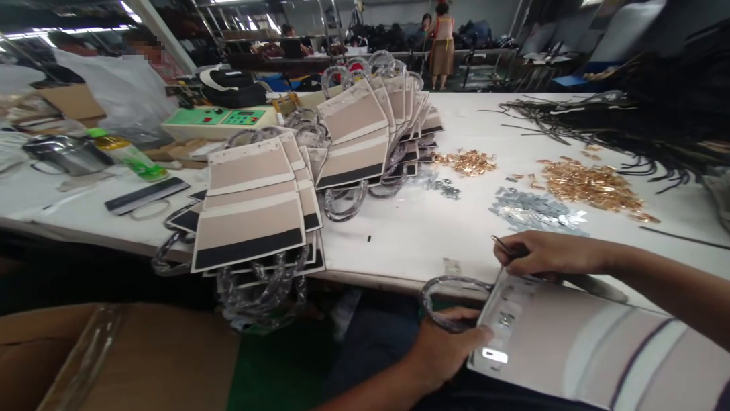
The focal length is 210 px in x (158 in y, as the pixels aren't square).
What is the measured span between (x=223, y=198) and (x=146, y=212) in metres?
0.317

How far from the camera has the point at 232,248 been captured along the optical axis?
465 mm

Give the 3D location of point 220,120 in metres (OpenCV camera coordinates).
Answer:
(-0.526, -0.422, 0.806)

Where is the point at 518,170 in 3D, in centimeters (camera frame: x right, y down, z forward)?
(46.8, -14.4, 59.5)

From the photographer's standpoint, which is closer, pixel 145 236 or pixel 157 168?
pixel 145 236

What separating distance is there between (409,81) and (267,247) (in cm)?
65.5

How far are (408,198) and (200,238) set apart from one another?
0.447m

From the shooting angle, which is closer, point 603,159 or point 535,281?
point 535,281

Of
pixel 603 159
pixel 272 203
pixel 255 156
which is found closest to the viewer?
pixel 272 203

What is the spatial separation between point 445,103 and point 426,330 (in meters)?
1.437

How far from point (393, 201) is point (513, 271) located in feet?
1.055

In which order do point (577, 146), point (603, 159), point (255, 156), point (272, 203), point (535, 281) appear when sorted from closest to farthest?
point (535, 281) → point (272, 203) → point (255, 156) → point (603, 159) → point (577, 146)

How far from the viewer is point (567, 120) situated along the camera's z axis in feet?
2.700

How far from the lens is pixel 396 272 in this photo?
0.400m

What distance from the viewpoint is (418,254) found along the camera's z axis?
41.9cm

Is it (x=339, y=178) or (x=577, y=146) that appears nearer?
(x=339, y=178)

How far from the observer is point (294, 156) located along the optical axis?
0.535 m

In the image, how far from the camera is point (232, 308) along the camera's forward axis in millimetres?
358

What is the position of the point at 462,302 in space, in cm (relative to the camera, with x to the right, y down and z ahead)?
(16.7, 21.9, 36.1)

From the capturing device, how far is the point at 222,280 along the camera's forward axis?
0.389 meters

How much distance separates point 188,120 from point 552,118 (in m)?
1.553

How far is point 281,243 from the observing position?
0.466 metres

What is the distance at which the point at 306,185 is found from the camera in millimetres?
496
